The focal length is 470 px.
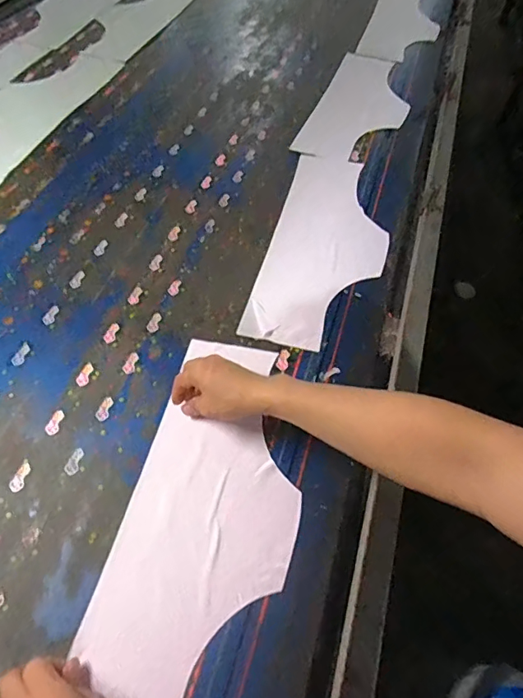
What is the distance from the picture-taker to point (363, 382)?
653 millimetres

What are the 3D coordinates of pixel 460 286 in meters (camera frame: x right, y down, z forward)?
(0.784, -0.248, 1.846)

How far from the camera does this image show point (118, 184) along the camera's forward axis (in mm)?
875

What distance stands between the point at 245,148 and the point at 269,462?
0.663 meters

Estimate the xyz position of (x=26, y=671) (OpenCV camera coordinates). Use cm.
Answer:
(-20.6, 28.2, 41.0)

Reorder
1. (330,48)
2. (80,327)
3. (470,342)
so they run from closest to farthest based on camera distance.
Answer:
(80,327) < (330,48) < (470,342)

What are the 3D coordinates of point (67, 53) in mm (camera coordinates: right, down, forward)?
(-491, -746, 1181)

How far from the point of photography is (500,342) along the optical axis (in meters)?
1.717

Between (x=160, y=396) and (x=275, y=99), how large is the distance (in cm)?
78.4

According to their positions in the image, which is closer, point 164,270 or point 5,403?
point 5,403

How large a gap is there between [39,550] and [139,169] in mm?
688

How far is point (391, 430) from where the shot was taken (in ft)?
1.413

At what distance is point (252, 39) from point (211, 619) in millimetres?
1345

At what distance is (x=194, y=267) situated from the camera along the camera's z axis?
764 mm

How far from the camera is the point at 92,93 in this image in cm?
107.3

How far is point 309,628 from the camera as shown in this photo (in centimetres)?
49.2

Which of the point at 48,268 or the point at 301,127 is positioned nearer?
the point at 48,268

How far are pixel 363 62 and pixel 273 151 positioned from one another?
17.26 inches

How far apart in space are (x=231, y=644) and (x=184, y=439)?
0.755 feet

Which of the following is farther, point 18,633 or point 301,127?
point 301,127

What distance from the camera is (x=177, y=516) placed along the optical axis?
1.751ft

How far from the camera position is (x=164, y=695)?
0.442m

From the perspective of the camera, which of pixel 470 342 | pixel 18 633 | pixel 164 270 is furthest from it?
pixel 470 342
